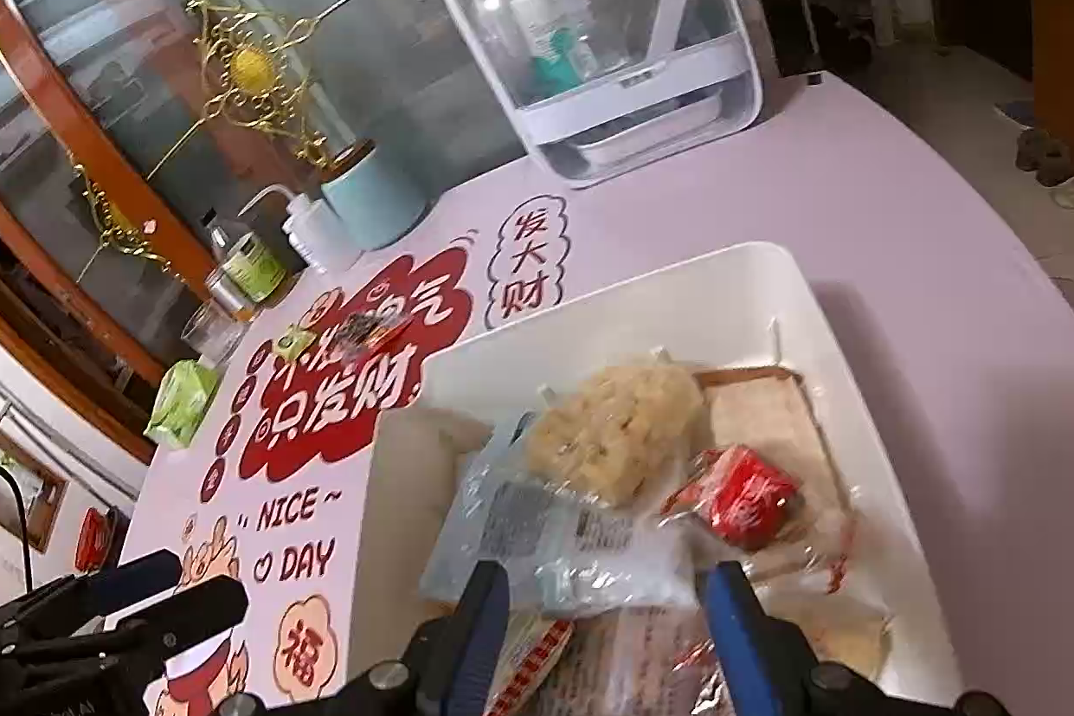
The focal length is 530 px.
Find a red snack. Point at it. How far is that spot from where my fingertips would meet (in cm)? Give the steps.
Where the fingertips would meet: at (611, 581), depth ≈ 12.9 cm
Red snack: at (742, 498), depth ≈ 20.9 cm
Forward = object depth − fingertip depth = 20.9 − 12.9 = 8.0 cm
Right of the fingertips ≈ 5.4 cm
Down from the fingertips ≈ -1.1 cm
Distance = √(forward² + right² + down²) = √(8.0² + 5.4² + (-1.1)²) = 9.7 cm
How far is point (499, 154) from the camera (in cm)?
68.0
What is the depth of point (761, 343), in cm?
30.5
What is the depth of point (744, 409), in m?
0.277
